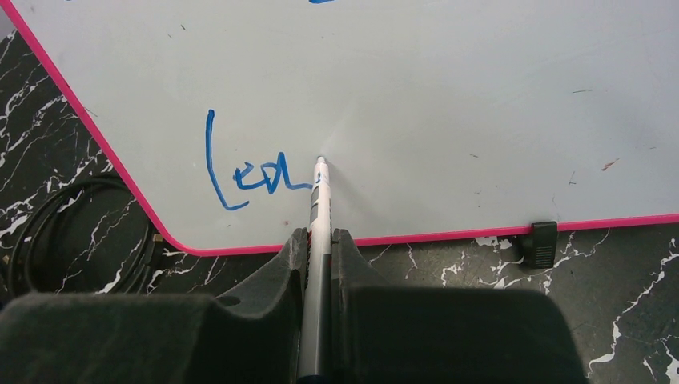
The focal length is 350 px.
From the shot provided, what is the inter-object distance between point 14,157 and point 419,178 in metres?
0.428

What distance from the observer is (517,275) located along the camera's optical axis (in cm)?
22.6

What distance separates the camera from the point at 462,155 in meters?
0.185

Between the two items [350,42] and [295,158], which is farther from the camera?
[295,158]

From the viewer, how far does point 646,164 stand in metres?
0.175

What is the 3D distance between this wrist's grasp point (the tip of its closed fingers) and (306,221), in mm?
78

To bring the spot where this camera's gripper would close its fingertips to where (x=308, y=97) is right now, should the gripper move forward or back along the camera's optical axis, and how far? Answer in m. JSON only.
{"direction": "forward", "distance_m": 0.026}

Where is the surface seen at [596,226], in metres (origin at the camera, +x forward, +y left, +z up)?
(0.200, -0.150, -0.018)

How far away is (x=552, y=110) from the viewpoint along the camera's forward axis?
0.539 feet

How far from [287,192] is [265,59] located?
0.079m

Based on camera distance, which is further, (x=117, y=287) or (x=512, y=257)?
(x=117, y=287)

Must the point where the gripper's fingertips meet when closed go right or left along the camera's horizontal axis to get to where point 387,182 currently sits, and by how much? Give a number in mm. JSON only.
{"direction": "right", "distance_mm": 35}

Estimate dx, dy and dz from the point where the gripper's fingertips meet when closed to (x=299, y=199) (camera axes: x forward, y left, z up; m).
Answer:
(0.067, 0.017, 0.015)

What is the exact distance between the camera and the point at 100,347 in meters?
0.031

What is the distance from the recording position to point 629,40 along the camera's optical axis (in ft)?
0.469

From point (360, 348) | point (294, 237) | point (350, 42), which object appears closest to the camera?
point (360, 348)

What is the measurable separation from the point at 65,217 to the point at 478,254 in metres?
0.369

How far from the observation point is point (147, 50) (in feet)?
0.556

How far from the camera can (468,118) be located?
0.564 feet

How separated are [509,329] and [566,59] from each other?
0.529 ft

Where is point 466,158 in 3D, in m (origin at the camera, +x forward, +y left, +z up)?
(0.185, -0.068, 0.020)

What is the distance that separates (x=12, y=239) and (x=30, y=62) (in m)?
0.219

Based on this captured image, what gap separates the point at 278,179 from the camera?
8.22 inches

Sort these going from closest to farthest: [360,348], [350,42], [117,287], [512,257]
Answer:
[360,348]
[350,42]
[512,257]
[117,287]

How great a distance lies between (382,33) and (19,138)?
42.6cm

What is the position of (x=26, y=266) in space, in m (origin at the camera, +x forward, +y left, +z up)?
(0.306, 0.279, -0.063)

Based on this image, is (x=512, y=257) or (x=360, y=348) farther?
(x=512, y=257)
